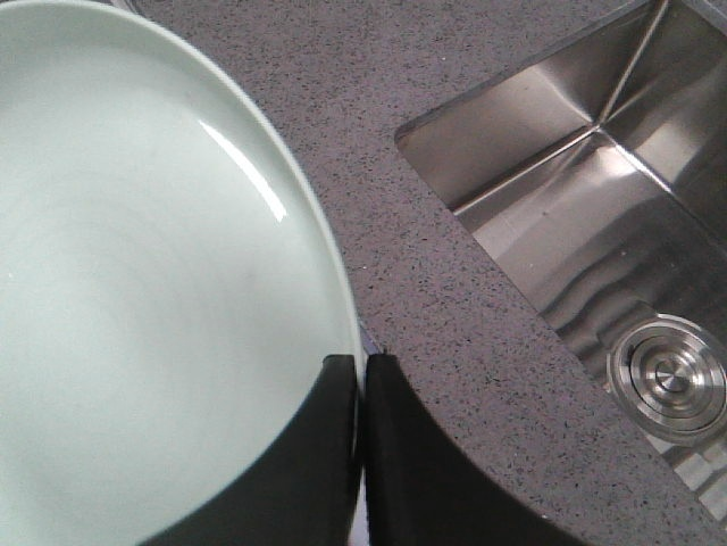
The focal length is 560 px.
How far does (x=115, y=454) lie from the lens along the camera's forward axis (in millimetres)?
150

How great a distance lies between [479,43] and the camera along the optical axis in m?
0.493

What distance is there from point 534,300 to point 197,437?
0.518 meters

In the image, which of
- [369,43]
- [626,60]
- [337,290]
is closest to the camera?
[337,290]

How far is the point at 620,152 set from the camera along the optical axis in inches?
26.95

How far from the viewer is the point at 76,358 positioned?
0.154m

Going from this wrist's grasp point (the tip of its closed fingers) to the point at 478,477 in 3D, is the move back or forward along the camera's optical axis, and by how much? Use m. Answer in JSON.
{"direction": "back", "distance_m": 0.047}

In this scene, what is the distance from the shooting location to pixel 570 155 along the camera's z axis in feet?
2.241

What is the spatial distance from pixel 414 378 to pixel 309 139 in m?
0.205

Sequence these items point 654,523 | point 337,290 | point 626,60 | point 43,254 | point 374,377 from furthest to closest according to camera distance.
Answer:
point 626,60 > point 654,523 > point 43,254 > point 337,290 > point 374,377

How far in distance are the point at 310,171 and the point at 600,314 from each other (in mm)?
364

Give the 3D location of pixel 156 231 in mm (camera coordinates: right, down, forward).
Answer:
(-55, -6, 147)

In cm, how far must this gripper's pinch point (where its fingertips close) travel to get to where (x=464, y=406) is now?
25.0

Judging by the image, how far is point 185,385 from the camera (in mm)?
145

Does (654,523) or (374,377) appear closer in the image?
(374,377)

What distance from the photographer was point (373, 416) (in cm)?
9.2

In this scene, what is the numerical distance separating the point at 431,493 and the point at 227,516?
0.079 ft

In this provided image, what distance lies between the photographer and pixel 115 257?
151mm

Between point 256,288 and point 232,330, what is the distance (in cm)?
1.3

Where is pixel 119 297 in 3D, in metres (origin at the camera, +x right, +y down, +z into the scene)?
(-0.066, 0.012, 0.151)

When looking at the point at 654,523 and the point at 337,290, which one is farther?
the point at 654,523

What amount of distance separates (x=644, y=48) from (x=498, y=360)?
41.0cm

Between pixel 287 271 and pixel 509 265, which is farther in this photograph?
pixel 509 265

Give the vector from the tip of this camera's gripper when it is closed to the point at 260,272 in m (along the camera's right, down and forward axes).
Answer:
(-0.026, -0.025, 0.019)

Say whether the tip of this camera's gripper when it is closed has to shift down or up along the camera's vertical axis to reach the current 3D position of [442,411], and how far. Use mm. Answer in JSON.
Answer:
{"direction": "down", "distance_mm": 70}

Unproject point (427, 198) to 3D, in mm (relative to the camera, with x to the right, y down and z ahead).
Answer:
(48, -41, 421)

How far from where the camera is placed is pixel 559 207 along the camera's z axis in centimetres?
65.4
